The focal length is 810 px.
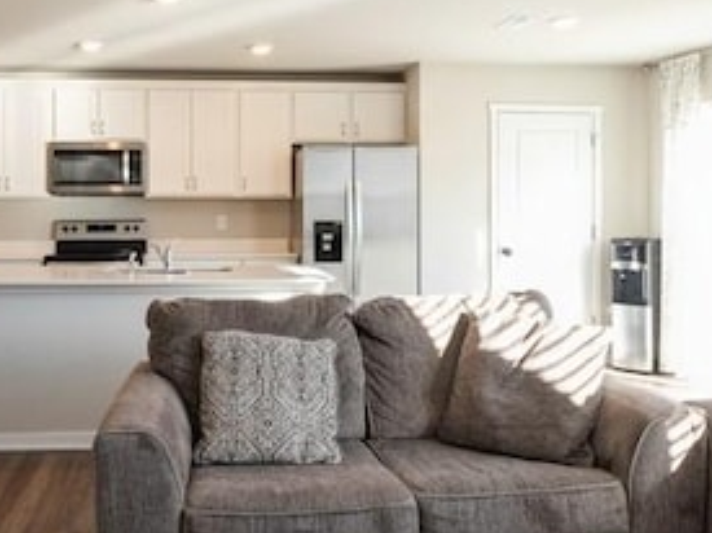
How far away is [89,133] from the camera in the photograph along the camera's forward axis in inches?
233

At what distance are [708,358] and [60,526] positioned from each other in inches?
182

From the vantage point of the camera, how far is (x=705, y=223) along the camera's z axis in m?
5.98

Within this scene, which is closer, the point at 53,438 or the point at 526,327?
the point at 526,327

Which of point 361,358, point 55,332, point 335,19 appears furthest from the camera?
point 335,19

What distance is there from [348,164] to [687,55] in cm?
248

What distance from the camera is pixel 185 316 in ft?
9.11

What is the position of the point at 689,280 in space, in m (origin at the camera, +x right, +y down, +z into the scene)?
(2.30, 0.07, 6.05)

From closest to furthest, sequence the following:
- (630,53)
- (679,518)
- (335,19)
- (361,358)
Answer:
(679,518) < (361,358) < (335,19) < (630,53)

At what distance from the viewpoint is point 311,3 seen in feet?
14.0

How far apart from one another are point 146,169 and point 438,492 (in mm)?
4356

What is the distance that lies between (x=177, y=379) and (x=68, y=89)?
3947 mm

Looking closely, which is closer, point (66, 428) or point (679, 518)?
point (679, 518)

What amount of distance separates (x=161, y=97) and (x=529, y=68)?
9.31 ft

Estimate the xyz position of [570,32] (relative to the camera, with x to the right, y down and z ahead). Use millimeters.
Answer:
(1317, -1480, 5183)

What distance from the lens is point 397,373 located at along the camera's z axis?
2896 millimetres

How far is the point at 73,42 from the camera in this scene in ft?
16.4

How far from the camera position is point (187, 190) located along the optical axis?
6127mm

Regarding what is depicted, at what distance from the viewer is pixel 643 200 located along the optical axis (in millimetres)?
6582

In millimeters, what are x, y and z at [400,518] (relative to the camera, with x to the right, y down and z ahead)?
(102, 661, 2234)

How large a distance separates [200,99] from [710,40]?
11.6 ft

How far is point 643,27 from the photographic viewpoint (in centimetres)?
509

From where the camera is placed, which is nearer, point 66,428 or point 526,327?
point 526,327
